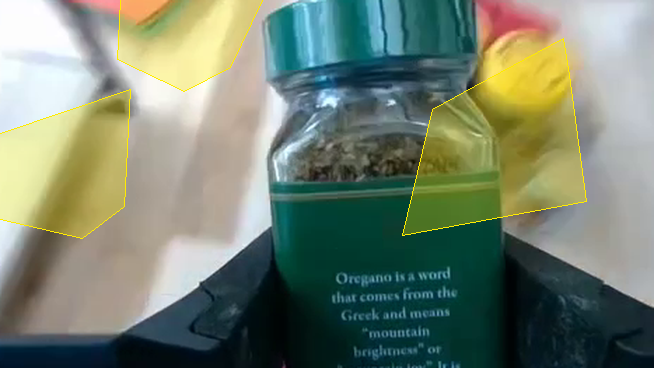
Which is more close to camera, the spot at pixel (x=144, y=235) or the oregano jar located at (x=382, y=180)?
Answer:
It's the oregano jar located at (x=382, y=180).
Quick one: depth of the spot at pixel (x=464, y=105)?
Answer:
The spot at pixel (x=464, y=105) sits about 0.085 m away.
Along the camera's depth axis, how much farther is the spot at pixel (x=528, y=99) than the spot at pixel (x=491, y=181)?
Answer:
About 0.152 m further away.
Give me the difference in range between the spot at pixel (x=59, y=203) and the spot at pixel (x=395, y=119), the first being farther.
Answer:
The spot at pixel (x=59, y=203) is farther by 0.226 m.
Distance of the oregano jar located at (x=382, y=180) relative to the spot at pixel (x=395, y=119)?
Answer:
Roughly 0.011 m in a straight line.
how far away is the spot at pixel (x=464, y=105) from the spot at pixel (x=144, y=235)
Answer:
My estimate is 0.263 m.
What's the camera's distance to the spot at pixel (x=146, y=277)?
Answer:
It's about 0.288 m away.
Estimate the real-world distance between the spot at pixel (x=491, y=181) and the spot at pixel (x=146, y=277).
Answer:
roughly 0.258 m
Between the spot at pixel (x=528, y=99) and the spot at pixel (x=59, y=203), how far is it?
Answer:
My estimate is 0.299 m.
